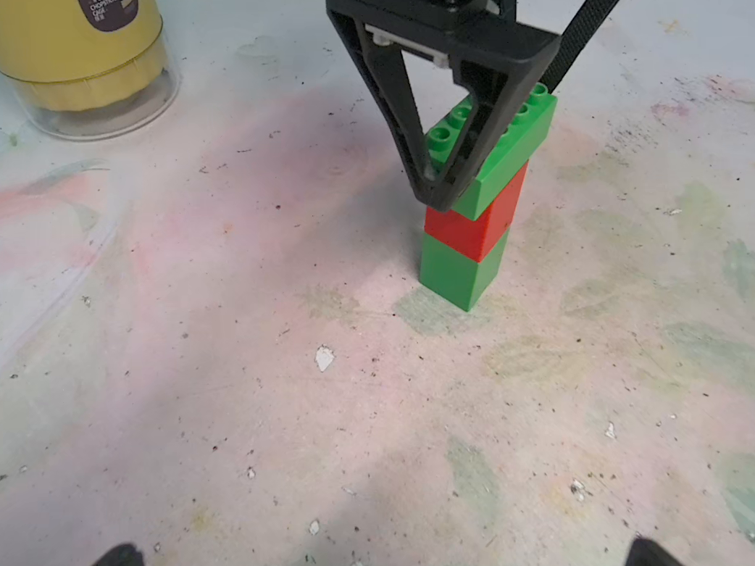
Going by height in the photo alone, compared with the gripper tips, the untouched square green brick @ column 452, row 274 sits higher.
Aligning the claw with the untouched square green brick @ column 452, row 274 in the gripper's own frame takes 3.5 centimeters right and 2.5 centimeters down.
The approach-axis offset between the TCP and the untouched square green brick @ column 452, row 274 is 15.5 centimeters.
